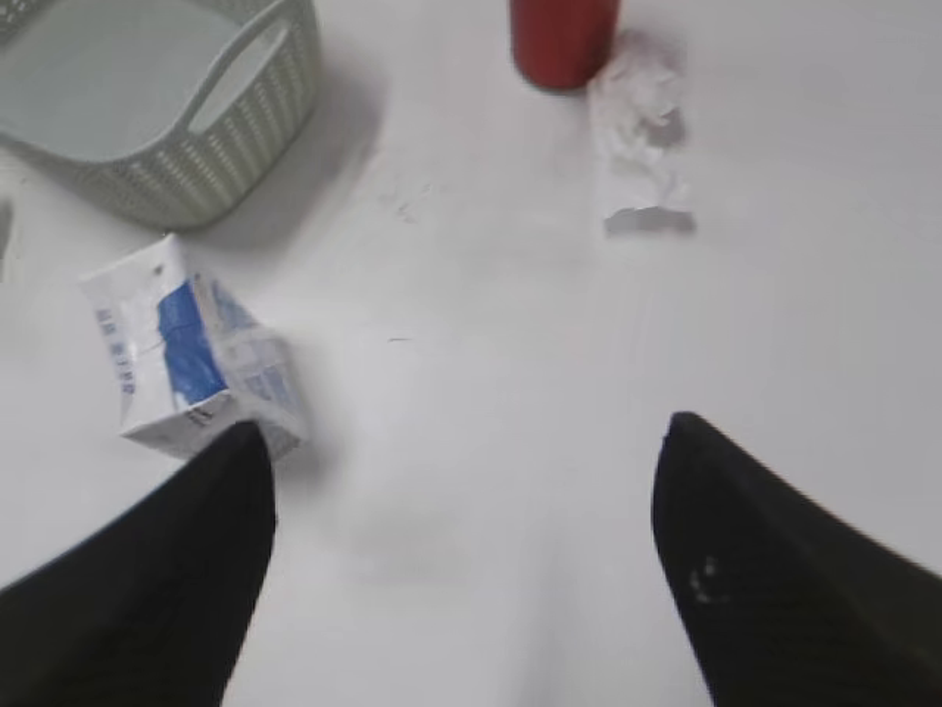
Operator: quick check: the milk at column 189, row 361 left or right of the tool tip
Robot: Left.
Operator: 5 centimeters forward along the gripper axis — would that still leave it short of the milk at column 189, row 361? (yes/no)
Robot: Yes.
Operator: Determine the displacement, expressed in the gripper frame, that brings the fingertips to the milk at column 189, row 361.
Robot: Left by 8.7 centimeters / down by 3.3 centimeters / forward by 11.0 centimeters.
